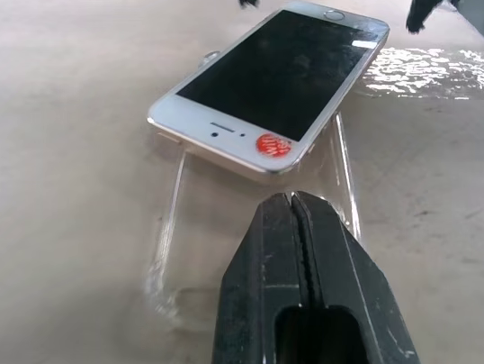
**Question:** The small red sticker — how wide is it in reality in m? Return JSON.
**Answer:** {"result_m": 0.010}

